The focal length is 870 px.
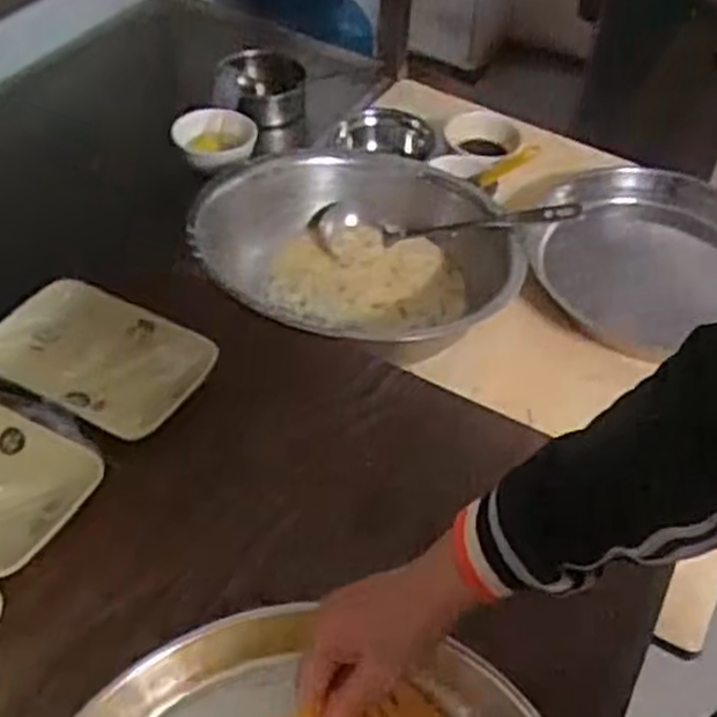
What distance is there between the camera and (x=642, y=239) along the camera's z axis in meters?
1.130

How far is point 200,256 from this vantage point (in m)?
0.900

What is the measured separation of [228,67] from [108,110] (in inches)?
7.37

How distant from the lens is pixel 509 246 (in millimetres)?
1047

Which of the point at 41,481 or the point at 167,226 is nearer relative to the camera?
the point at 41,481

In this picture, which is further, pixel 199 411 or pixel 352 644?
pixel 199 411

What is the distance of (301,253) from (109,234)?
43.4 cm

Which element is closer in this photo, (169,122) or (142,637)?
(142,637)

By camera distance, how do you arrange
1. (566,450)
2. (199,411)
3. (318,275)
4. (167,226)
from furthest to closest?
(167,226) > (318,275) > (199,411) > (566,450)

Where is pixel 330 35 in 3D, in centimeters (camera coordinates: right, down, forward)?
(-5.4, -62.5, 167.9)

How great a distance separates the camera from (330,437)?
751 mm

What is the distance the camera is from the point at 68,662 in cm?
63.9

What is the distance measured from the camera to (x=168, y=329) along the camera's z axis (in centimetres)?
78.2

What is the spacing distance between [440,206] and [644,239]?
11.30 inches

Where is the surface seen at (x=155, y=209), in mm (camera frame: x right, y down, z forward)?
(-305, -225, 1337)

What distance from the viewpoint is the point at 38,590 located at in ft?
2.134

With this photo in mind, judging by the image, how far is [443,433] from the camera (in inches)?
30.03

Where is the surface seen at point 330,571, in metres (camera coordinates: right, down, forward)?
(-0.022, 0.170, 0.705)

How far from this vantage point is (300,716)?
0.536m

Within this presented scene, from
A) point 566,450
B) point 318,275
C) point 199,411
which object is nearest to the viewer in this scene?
point 566,450

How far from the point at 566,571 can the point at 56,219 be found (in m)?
1.068

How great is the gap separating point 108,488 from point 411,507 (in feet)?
0.790

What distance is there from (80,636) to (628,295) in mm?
734
